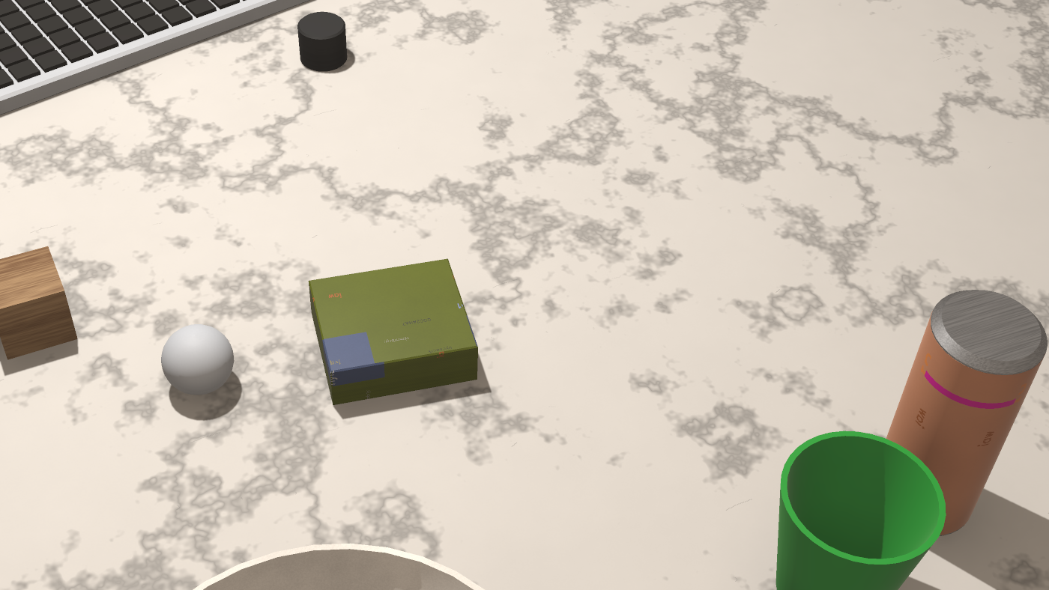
How far away from the viewer does the cylinder at (322, 41) sit? Answer in cm. -> 95.4
How far is the can at (967, 391) from where the picture was taken? Answer in cm. -> 63.4
Report the depth value at the cup at (854, 514). Answer in cm. -> 68.8
What is the distance between the camera and the ball at (197, 359)? Answer in cm. -> 73.5
